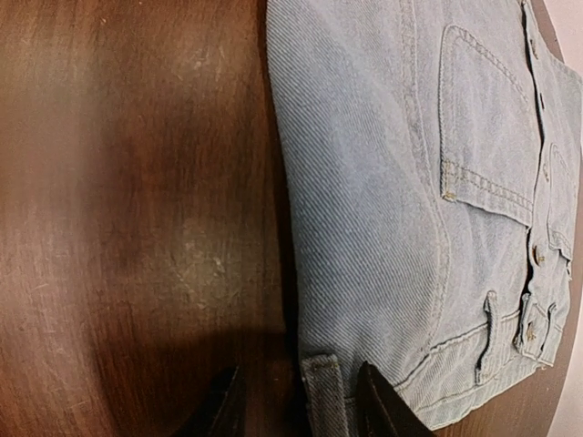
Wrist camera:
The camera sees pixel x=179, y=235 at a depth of 89 mm.
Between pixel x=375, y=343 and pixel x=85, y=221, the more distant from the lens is pixel x=375, y=343.
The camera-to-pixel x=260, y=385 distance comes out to 100 mm.
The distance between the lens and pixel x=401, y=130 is 120 mm.
